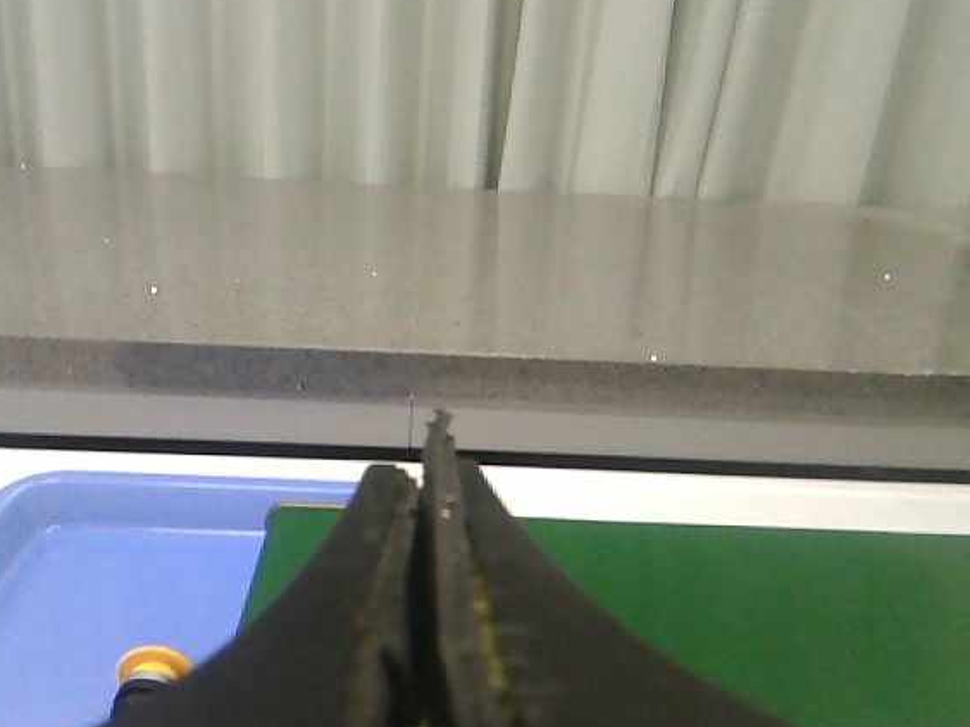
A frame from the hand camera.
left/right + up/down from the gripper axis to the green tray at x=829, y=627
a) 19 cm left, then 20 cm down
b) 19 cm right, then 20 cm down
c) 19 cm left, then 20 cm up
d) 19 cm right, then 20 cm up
b)
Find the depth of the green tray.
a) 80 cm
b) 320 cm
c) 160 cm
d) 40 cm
d)
